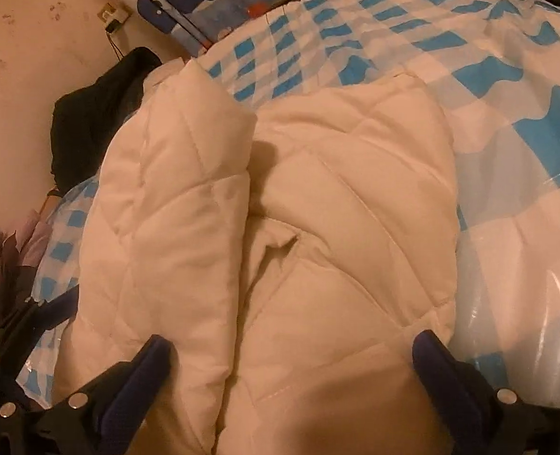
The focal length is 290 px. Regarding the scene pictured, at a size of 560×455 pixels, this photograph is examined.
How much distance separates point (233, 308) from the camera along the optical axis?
10.5cm

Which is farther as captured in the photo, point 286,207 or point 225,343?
point 286,207

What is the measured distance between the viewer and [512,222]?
0.368ft

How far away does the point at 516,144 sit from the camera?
5.08 inches

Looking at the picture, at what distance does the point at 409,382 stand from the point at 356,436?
0.028 meters

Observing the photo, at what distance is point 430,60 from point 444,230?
248 mm

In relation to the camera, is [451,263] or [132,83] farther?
[132,83]

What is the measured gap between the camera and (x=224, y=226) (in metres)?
0.110

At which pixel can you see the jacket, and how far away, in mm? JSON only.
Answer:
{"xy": [337, 232], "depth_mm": 116}

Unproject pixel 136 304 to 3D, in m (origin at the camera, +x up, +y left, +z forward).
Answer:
(-0.031, 0.061, 0.111)

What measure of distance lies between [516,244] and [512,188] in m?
0.036

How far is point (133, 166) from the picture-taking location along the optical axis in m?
0.138

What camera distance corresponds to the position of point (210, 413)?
0.306 ft

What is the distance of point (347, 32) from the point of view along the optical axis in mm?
443

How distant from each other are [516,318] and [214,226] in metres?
0.129

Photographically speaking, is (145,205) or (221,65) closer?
(145,205)

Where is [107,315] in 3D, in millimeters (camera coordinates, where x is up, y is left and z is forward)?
(-40, 84, 120)

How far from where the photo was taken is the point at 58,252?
0.602 meters
